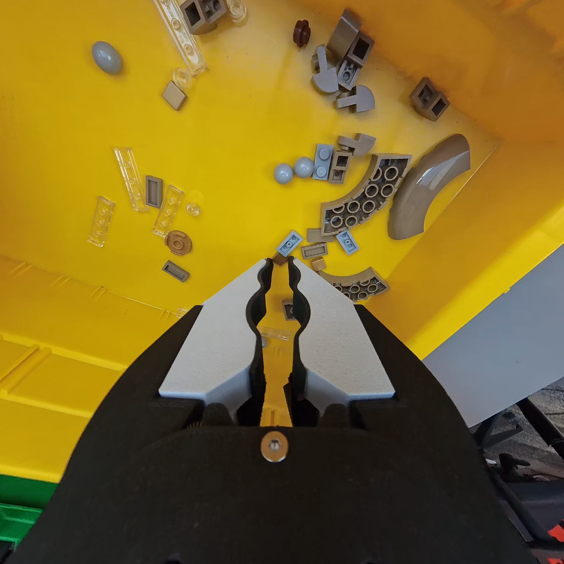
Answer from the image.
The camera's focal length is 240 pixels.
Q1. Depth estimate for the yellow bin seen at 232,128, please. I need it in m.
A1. Approximately 0.116 m

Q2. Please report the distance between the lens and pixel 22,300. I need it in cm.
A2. Approximately 14.3 cm

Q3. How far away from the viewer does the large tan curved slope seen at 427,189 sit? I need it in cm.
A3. Approximately 12.0 cm

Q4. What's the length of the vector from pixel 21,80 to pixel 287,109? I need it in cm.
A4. Approximately 12.1 cm

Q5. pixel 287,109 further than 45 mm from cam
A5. Yes

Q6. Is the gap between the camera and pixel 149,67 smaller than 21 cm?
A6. Yes

